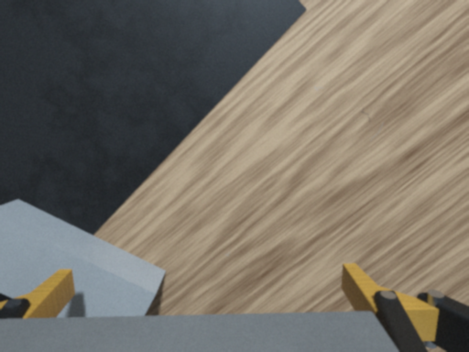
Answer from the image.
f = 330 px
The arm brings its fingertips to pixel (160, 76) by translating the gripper 2.4 cm left, 8.1 cm up and 4.4 cm forward.
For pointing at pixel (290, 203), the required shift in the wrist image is up.
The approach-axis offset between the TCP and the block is 2.0 cm.
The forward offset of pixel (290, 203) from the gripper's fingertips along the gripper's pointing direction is 4.2 cm.
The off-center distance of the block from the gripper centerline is 5.6 cm left.
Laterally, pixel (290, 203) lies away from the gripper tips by 4.0 cm right.
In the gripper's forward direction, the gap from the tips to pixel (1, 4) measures 4.6 cm.
